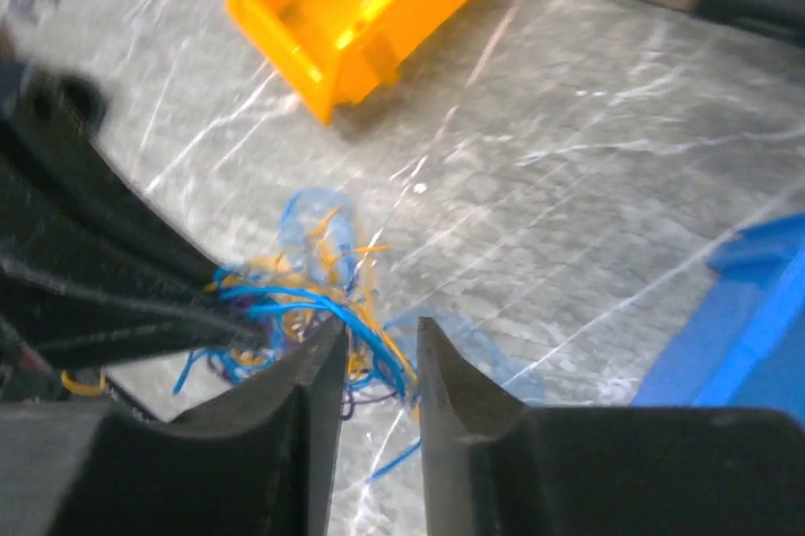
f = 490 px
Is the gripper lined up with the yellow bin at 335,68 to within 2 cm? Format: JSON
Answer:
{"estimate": false}
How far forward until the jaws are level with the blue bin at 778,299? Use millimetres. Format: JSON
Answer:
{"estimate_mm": 29}
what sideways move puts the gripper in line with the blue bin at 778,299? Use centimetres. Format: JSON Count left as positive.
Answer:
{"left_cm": -15.3}
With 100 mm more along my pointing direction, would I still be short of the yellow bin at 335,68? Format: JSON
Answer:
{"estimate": true}
